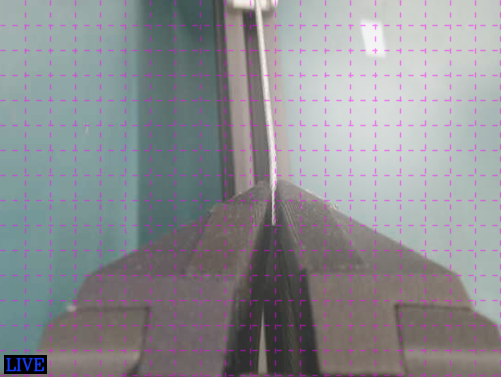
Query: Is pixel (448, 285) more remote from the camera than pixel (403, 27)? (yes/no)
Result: no
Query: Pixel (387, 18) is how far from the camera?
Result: 27.3 centimetres
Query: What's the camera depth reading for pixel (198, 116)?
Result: 22.9 centimetres
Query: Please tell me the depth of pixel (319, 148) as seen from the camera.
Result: 23.9 centimetres
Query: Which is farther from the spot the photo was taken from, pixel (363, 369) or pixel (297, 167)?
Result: pixel (297, 167)
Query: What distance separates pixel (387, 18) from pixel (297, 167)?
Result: 9.5 centimetres
